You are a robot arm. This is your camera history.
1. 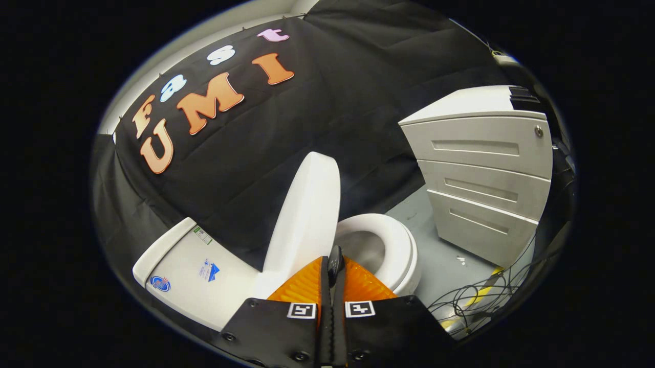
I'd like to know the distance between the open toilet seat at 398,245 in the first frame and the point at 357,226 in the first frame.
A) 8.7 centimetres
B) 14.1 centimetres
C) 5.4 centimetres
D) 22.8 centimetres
B)
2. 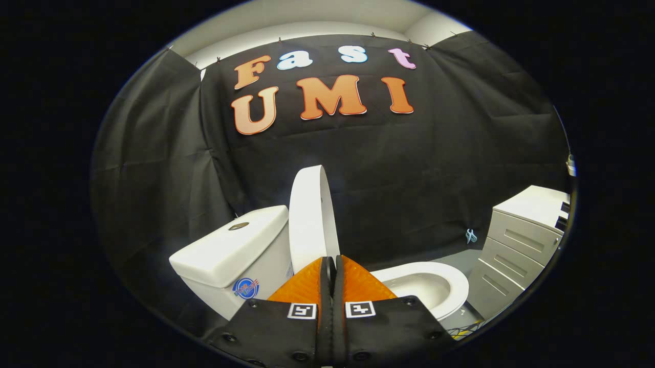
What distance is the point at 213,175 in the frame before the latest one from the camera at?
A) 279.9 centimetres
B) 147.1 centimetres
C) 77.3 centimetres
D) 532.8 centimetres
C)
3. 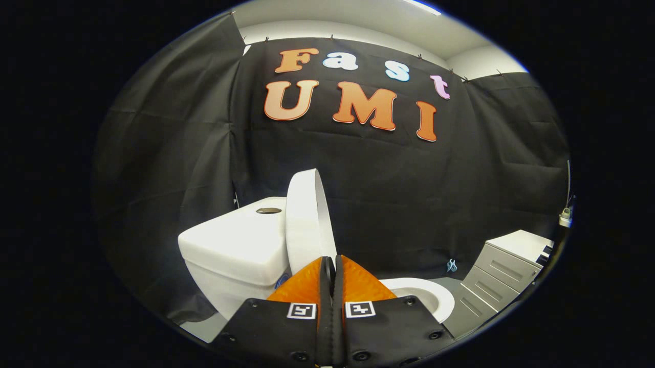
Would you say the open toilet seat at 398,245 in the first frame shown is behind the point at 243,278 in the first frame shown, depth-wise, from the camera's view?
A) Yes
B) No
B)
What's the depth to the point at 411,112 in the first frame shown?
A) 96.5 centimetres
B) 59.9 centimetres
A)
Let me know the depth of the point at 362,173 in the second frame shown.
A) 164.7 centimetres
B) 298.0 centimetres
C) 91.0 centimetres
C)
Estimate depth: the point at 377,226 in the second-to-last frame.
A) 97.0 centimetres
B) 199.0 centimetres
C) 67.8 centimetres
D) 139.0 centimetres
A)
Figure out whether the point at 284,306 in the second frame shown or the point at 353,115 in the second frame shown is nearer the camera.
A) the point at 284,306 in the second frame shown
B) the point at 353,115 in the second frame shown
A)
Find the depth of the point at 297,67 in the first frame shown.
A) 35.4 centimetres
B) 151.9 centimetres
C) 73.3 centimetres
C)
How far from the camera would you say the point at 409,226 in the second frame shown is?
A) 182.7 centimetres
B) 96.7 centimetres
B)
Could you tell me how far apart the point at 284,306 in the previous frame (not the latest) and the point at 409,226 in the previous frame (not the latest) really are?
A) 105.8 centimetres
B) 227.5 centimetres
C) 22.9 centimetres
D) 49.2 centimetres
A)
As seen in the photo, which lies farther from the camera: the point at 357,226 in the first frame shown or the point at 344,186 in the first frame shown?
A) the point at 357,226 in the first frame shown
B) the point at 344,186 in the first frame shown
B)
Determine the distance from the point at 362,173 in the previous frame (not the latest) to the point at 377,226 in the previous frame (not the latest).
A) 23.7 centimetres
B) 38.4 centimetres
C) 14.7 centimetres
B)
